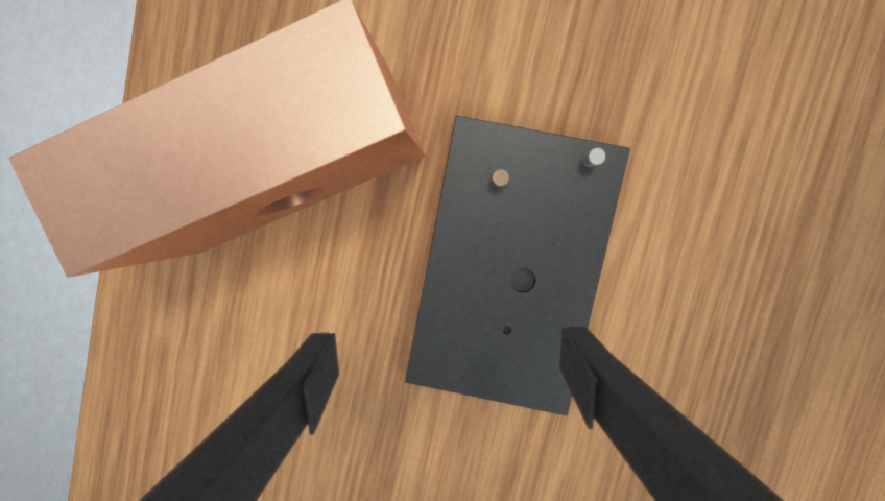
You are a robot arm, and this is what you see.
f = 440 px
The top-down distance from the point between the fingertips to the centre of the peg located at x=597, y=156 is 3.9 in.
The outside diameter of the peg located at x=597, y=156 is 0.3 in.
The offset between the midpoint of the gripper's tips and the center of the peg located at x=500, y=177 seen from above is 2.5 in.
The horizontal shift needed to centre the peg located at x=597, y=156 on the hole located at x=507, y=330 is 4.0 in.
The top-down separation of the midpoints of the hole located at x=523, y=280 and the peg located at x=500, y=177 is 2.2 in.
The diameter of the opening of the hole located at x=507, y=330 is 0.2 in.
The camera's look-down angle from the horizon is 83 degrees.
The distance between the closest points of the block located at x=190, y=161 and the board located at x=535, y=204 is 0.5 in.
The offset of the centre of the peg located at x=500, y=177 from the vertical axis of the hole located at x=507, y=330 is 3.3 in.
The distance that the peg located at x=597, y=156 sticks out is 0.5 in.
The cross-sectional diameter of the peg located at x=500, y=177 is 0.3 in.
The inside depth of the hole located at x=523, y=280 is 0.2 in.
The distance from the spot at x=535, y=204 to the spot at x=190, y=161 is 6.4 in.
